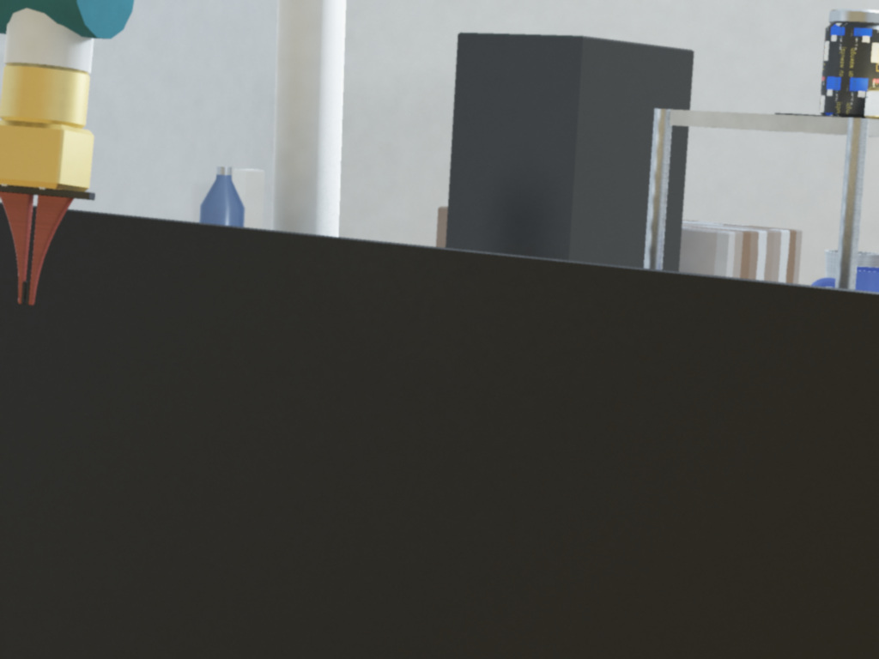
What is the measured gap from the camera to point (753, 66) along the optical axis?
568.6 centimetres

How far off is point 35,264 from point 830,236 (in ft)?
13.992

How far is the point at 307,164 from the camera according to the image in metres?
2.015

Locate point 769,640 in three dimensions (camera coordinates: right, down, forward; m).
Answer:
(0.258, 0.243, 1.561)

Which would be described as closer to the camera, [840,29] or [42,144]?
[42,144]

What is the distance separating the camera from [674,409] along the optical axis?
5.245 ft

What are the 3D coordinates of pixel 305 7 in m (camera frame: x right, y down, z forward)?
(-0.134, -0.321, 1.991)

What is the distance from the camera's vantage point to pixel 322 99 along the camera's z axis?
200.8 cm

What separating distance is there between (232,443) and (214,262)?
0.171 m

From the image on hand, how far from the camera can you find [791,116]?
6.713 ft

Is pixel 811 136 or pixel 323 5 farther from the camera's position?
pixel 811 136

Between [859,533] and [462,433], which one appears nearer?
[859,533]

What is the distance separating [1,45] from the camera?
4921mm

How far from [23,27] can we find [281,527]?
1.743 feet

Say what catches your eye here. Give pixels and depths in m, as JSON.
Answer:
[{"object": "jar", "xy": [849, 62], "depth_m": 2.141}]

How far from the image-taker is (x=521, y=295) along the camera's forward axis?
1677mm

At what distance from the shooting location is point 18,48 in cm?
157.8

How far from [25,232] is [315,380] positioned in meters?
0.324
